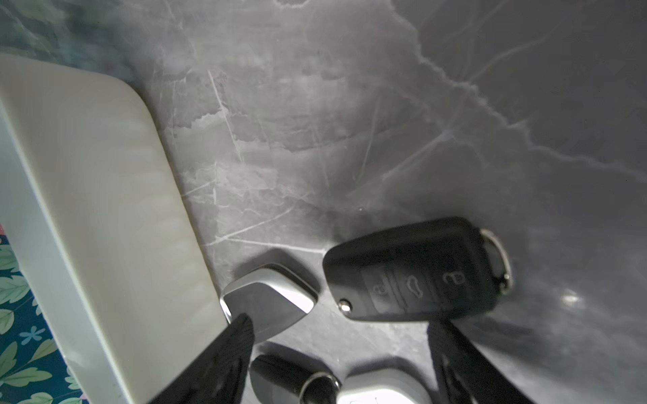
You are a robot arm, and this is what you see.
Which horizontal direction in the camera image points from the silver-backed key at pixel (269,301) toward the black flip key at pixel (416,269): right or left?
right
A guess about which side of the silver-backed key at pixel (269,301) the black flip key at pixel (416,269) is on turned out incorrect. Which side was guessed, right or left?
left
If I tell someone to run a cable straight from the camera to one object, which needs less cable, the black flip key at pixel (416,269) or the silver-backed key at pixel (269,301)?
the black flip key
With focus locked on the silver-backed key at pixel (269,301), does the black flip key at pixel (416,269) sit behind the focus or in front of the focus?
in front of the focus
